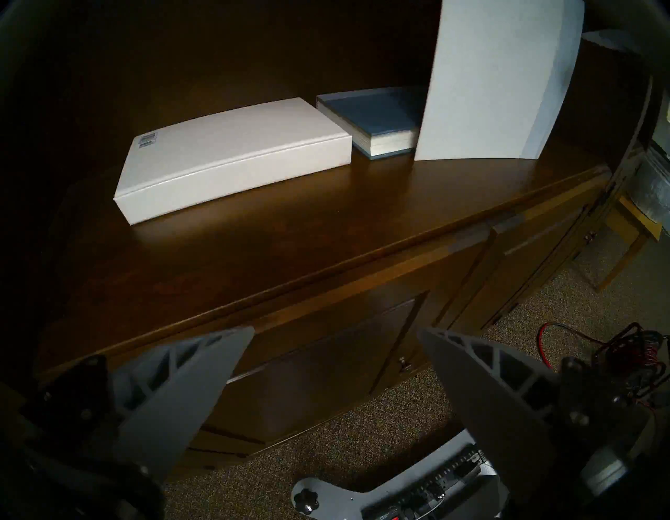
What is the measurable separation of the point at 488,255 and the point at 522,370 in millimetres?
239

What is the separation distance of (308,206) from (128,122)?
0.886 feet

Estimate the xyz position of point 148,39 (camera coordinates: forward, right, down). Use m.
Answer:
(0.215, -0.212, -0.252)

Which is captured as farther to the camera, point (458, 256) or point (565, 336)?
point (565, 336)

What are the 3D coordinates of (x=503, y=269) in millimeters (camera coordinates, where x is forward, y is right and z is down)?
(353, 249, 11)

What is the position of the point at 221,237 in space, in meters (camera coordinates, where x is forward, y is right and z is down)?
(0.210, -0.095, -0.020)

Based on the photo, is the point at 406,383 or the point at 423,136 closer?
the point at 423,136

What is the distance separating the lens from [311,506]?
0.487 metres

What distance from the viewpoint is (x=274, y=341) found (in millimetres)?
188

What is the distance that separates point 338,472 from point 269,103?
36.05 inches

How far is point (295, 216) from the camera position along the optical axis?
227 mm

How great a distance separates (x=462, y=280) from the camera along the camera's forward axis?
0.295 m

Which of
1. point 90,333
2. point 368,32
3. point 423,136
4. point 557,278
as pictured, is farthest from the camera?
point 557,278

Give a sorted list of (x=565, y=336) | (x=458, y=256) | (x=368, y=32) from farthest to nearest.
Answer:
(x=565, y=336)
(x=368, y=32)
(x=458, y=256)

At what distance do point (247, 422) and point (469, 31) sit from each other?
0.537m

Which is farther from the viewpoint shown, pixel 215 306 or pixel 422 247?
pixel 422 247

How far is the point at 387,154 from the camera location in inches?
11.71

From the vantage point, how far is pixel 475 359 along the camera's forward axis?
0.073m

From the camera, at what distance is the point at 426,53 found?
37.6cm

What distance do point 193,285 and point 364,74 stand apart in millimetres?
391

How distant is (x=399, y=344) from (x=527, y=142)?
33.3 centimetres

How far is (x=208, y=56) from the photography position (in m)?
0.263

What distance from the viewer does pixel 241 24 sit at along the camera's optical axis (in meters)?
0.252
